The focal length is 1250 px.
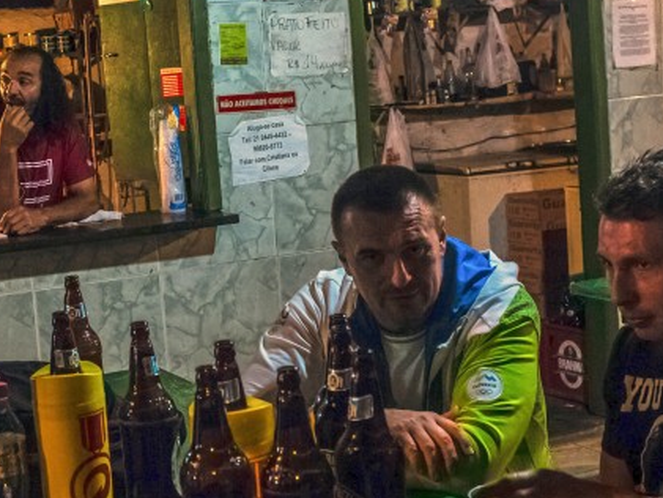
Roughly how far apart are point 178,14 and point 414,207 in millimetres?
2768

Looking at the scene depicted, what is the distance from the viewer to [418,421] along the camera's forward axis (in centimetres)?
264

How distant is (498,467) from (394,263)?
1.83 feet

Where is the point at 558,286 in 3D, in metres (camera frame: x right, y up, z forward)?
(1.33, -0.22, 7.55)

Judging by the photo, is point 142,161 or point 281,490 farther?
point 142,161

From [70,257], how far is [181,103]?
0.90m

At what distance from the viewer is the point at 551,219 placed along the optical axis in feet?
24.9

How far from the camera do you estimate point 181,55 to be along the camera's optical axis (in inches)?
219

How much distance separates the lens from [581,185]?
6.57 metres

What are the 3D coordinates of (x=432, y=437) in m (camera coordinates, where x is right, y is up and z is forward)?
(0.20, -0.39, 2.61)

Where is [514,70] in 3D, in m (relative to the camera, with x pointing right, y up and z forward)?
(1.27, 1.26, 8.91)

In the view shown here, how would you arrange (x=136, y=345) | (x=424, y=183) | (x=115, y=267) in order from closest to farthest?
(x=136, y=345) < (x=424, y=183) < (x=115, y=267)

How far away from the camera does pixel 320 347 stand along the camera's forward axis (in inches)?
133

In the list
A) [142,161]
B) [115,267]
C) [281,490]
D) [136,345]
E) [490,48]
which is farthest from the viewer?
[490,48]

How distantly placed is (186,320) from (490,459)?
2.96 m

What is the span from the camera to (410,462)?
262 cm

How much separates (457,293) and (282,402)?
3.91 feet

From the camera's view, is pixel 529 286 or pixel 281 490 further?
pixel 529 286

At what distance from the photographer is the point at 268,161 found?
5.64 meters

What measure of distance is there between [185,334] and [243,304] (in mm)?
305

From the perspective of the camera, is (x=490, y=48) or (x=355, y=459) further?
(x=490, y=48)

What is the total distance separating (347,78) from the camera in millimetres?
5789

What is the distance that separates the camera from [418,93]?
348 inches
